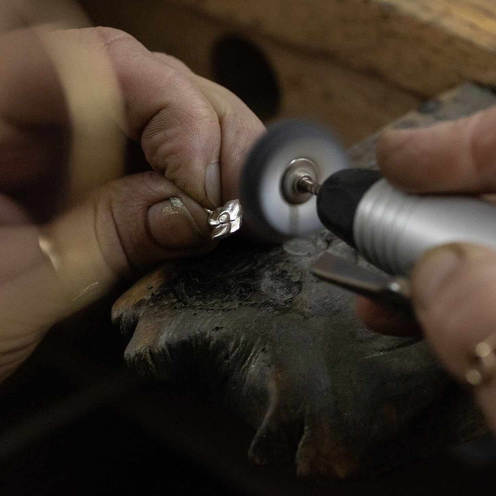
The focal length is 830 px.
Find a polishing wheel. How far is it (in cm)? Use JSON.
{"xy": [286, 178], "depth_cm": 16.5}
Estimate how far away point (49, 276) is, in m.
0.191
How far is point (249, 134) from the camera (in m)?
0.191
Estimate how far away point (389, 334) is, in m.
0.164
